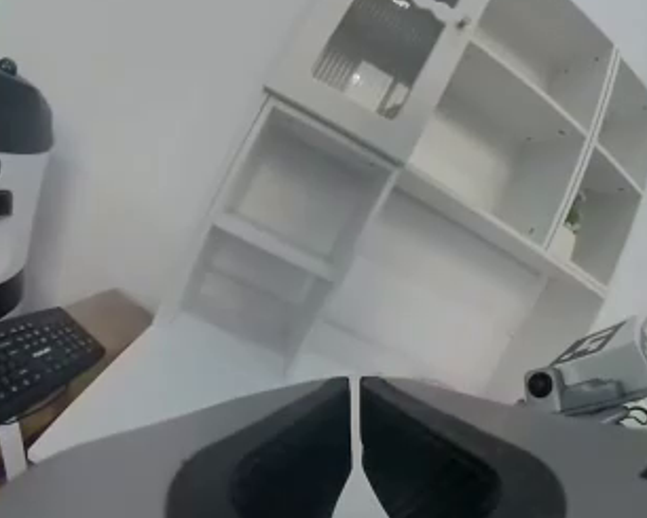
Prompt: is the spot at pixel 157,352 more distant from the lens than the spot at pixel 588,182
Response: No.

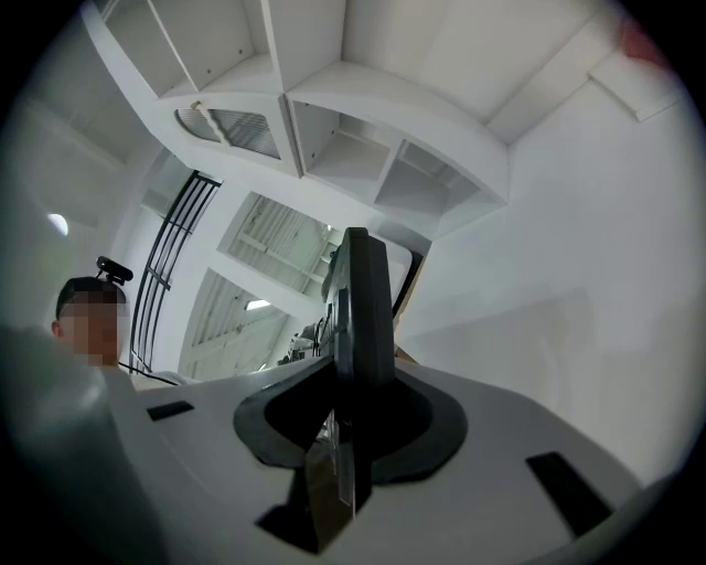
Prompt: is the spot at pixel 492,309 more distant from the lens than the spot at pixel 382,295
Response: Yes.

